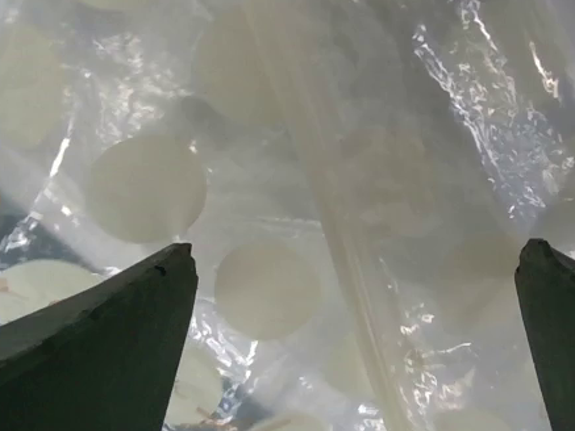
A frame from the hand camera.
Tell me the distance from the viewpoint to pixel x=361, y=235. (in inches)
6.5
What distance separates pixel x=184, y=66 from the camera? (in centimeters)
15.5
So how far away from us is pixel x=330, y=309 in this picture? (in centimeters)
17.7
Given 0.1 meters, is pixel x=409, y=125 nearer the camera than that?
No
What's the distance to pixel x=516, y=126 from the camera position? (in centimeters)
13.9
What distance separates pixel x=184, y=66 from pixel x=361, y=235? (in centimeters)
6.8
